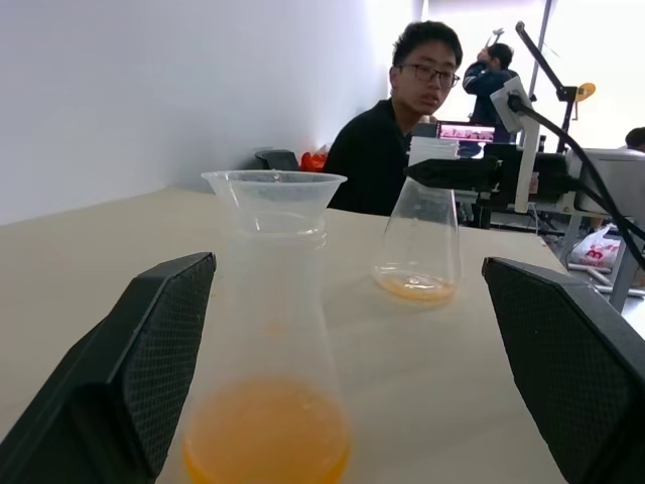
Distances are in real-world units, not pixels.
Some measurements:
Euclidean the spot at (400,315)–the spot at (414,90) ... 29.4 inches
distance to the spot at (429,105) minus distance to the spot at (495,189) ... 25.2 inches
front-most of the spot at (469,185), the spot at (551,290) ... the spot at (551,290)
measured depth of the spot at (527,155) ... 12.1 inches
